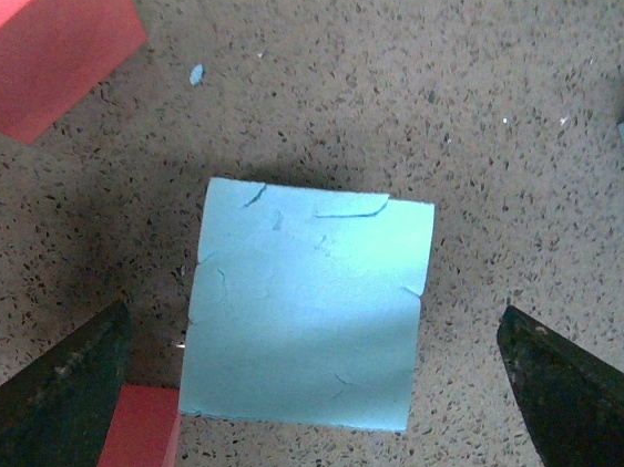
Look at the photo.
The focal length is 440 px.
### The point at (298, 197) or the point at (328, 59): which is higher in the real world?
The point at (298, 197).

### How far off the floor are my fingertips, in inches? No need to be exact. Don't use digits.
Three inches.

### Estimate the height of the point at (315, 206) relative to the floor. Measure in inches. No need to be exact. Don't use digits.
Two inches.

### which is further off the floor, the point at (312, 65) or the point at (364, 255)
The point at (364, 255).

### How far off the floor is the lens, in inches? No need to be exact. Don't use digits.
Seven inches.

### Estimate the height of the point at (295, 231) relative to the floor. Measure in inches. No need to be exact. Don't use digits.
Two inches.

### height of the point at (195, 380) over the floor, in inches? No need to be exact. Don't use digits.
Two inches.

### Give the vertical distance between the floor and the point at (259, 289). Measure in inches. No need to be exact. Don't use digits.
Two inches.

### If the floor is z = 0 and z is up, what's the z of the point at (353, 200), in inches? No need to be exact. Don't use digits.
Two inches.

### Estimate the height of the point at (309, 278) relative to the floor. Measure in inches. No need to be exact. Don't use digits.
Two inches.

